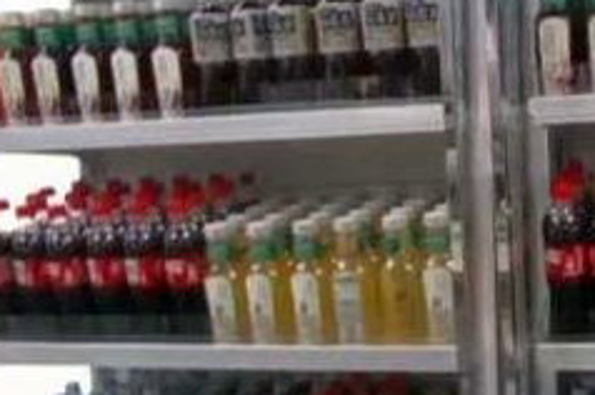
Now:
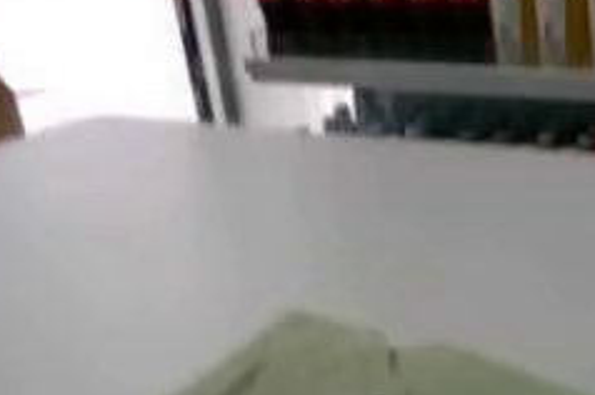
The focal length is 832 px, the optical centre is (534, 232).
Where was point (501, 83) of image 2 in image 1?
[218, 357]
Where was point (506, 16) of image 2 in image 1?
[220, 298]
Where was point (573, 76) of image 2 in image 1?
[283, 349]
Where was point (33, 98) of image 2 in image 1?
out of view
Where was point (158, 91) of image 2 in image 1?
out of view
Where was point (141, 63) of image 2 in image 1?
out of view
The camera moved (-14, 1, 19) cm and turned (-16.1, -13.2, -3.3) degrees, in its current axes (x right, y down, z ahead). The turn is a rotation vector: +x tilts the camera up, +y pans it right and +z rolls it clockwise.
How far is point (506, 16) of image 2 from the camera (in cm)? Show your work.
In image 1: (220, 298)
Lens distortion: small
Without the rotation = (220, 298) rotated by (16.1, 13.2, 3.3) degrees = (425, 52)
Shift in x = 425 - 506 = -81 px
Pixels from centre = 425 - 534 = -109 px
Depth = (focal length × move right - pixels from centre × move ahead) / shift = (832 × (-14) - (-109) × 19) / (-81) = (-11648 - (-2071)) / (-81) = -9577 / (-81) = 118.2 cm
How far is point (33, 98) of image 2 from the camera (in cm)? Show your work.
In image 1: out of view, so can't triangulate
Estimated depth ≈ 261.8 cm
